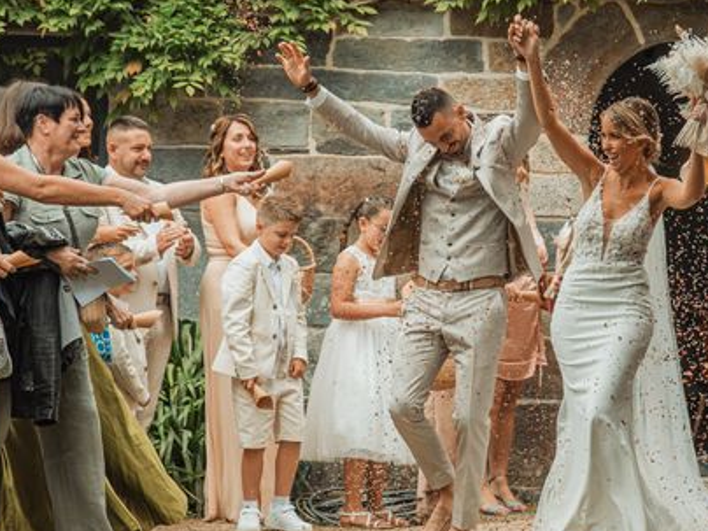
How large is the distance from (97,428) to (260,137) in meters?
4.70

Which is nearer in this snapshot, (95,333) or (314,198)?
(95,333)

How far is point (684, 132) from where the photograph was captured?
7.84 meters

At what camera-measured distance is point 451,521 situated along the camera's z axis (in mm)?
8761

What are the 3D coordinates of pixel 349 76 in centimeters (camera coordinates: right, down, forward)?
(-3, -129, 1232)

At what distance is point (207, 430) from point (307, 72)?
2.90m

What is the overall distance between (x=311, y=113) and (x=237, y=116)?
1.43 meters

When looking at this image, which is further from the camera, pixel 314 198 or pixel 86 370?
pixel 314 198

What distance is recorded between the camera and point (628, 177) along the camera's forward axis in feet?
28.5

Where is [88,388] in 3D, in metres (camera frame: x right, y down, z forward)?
(-1.14, 0.53, 7.81)

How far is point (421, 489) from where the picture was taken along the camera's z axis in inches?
429

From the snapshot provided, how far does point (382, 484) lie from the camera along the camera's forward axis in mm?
11098

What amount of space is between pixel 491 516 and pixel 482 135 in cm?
309

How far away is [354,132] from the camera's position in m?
8.99

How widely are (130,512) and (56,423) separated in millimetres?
890

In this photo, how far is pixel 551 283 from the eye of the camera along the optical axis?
10.7 m

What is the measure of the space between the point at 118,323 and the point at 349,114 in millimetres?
1566

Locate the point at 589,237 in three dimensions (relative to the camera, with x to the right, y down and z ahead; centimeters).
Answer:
(114, -14, 875)

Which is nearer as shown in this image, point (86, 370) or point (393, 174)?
point (86, 370)

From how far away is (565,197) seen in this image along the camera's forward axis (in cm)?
1225

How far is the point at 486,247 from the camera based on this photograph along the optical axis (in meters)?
8.55
